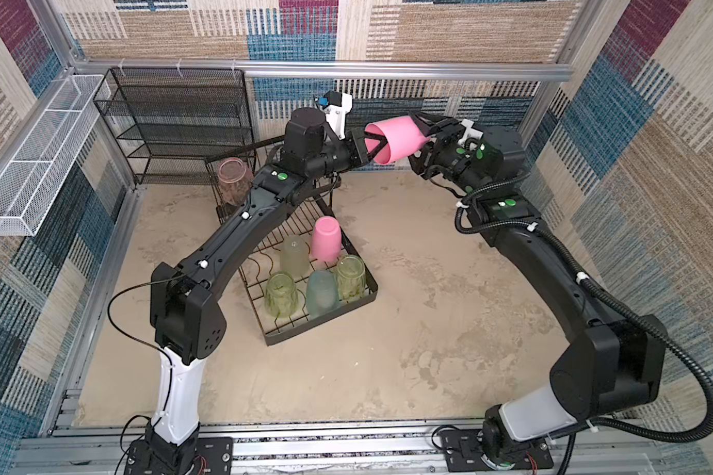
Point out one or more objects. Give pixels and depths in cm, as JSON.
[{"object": "pale green translucent cup", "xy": [295, 249], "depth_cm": 92.7}, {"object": "teal translucent cup", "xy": [322, 289], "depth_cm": 85.5}, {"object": "bright green translucent cup", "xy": [350, 274], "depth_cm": 89.3}, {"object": "green cup", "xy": [281, 295], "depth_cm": 88.6}, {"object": "pink cup left edge", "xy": [327, 229], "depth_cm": 94.5}, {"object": "black mesh shelf unit", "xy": [161, 120], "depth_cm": 111.4}]
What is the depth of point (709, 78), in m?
0.634
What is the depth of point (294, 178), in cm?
62.0
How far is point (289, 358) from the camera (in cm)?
87.3
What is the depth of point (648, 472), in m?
0.735
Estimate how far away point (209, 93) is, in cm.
104.0
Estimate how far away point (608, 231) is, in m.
0.859
